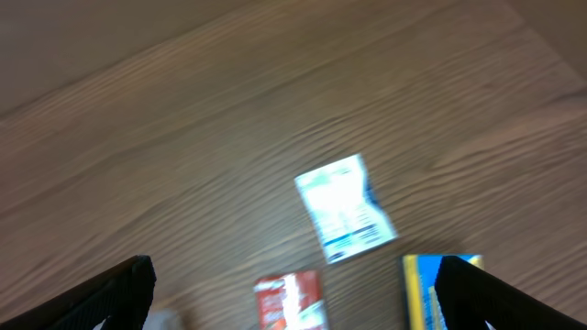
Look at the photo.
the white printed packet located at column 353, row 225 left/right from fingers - 7.0 cm to the right
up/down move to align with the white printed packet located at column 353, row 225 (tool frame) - 13.4 cm down
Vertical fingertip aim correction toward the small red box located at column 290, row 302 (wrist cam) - down
